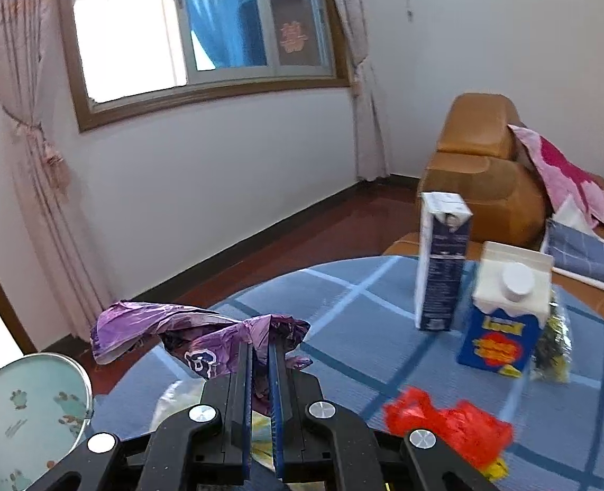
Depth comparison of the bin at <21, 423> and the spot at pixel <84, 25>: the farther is the spot at pixel <84, 25>.
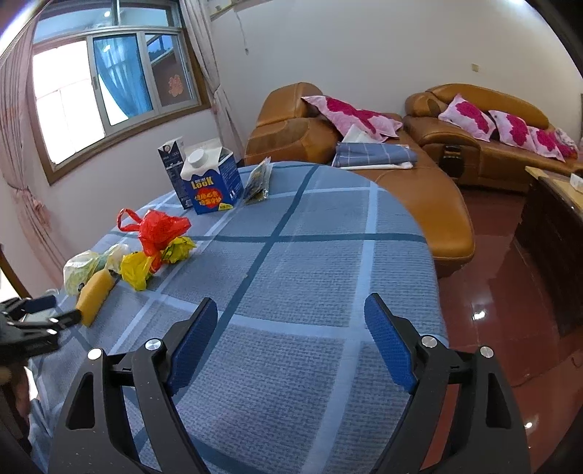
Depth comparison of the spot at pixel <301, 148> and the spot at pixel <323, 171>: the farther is the spot at pixel <301, 148>.
